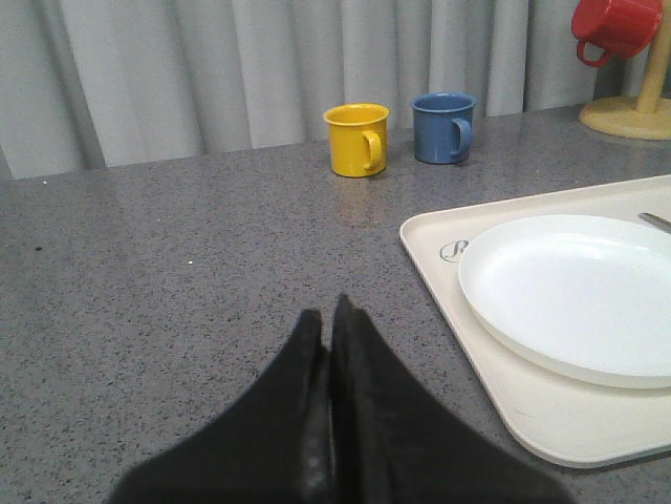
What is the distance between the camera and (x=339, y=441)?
0.094m

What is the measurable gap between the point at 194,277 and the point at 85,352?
103 mm

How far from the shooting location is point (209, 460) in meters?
0.062

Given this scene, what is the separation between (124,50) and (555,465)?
2.050ft

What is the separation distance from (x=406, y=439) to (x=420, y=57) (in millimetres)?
708

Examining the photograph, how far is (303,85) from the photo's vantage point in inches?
27.76

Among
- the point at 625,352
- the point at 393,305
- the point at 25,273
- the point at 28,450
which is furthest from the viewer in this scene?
the point at 25,273

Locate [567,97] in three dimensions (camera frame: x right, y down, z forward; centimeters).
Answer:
(34.3, -19.5, 76.8)

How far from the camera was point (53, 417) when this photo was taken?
319 mm

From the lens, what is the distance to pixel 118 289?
17.19 inches

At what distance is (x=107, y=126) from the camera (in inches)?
26.52

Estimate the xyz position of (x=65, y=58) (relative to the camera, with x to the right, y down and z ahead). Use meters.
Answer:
(-0.338, -0.213, 0.648)

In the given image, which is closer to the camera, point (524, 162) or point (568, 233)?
point (568, 233)

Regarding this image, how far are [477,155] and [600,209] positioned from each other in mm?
178

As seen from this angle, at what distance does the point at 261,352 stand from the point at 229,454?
0.979 ft

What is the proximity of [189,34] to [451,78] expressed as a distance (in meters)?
0.355

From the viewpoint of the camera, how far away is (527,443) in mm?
270

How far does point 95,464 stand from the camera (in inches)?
11.30

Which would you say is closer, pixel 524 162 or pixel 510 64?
pixel 524 162

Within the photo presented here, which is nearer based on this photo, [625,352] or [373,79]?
[625,352]

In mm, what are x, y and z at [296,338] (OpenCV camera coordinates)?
(-8, 22, 105)

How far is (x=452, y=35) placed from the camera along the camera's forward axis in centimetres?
69.1

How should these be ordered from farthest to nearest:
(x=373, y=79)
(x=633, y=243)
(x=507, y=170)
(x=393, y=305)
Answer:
(x=373, y=79)
(x=507, y=170)
(x=633, y=243)
(x=393, y=305)
